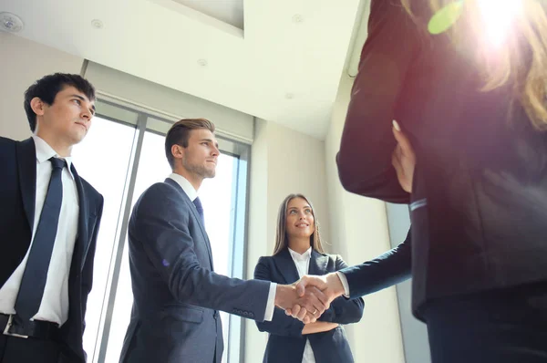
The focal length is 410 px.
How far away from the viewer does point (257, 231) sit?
3.85 metres

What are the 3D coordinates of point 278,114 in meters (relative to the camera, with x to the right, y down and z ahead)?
(0.05, -0.70, 4.25)

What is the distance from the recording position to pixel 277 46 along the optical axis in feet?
11.2

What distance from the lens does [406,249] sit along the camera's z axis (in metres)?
1.02

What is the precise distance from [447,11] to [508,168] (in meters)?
0.23

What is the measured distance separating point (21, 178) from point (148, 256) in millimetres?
463

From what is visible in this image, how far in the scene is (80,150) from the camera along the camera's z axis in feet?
11.2

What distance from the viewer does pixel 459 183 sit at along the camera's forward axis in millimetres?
470

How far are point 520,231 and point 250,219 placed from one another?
3.71m

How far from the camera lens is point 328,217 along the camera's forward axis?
4.16 meters

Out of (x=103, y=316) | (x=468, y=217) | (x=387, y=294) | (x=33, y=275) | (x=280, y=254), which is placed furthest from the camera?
(x=387, y=294)

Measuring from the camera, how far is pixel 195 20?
324cm

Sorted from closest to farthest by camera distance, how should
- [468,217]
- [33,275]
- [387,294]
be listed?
[468,217] → [33,275] → [387,294]

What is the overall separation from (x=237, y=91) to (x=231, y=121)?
51 cm

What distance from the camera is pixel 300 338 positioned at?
1802mm

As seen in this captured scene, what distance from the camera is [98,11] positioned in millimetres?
3152

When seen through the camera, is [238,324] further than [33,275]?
Yes

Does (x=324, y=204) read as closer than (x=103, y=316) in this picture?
No

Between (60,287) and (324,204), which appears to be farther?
(324,204)

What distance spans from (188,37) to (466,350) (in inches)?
132

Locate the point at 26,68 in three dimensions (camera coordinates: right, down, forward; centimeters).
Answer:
(-196, -90, 324)

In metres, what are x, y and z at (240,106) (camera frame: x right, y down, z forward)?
(-0.34, -0.76, 4.14)

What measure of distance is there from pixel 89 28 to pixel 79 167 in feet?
3.69
